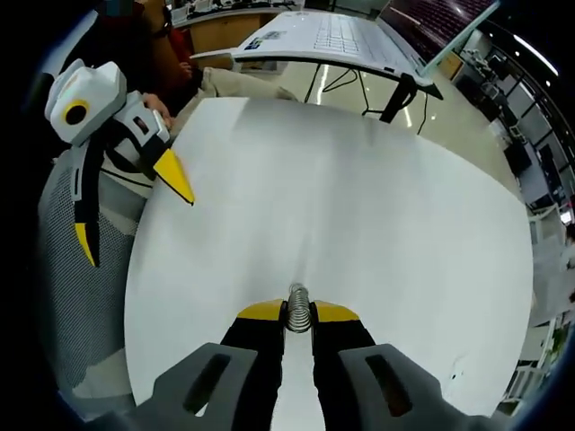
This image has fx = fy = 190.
### Could you check if the surface at (411,234) is closer to the camera than 34 cm?
(A) No (B) Yes
B

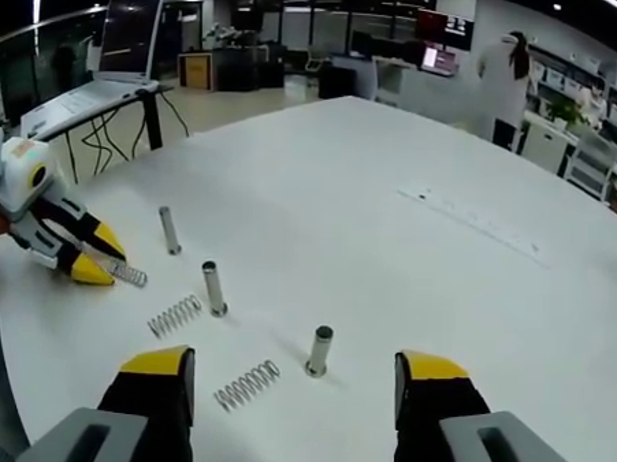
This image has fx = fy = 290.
### Could you check if the surface at (59,264) is closer to the camera than 48 cm?
(A) No (B) Yes
B

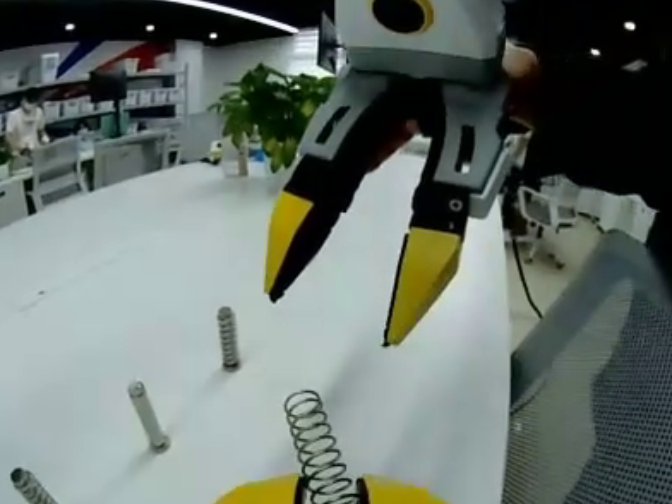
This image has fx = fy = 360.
### Could you check if the surface at (98,378) is closer to the camera than 16 cm?
(A) No (B) Yes
A

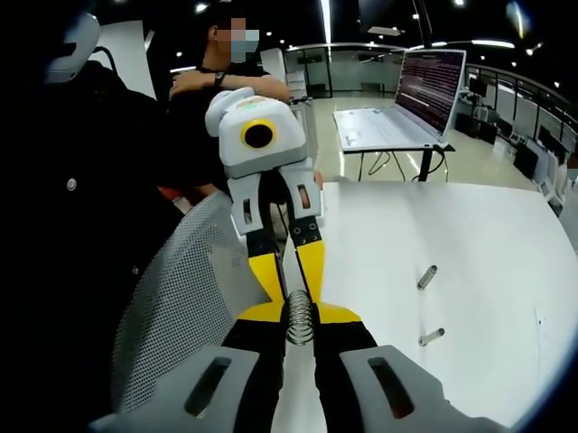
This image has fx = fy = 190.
### Could you check if the surface at (399,326) is closer to the camera than 50 cm?
(A) Yes (B) No
A

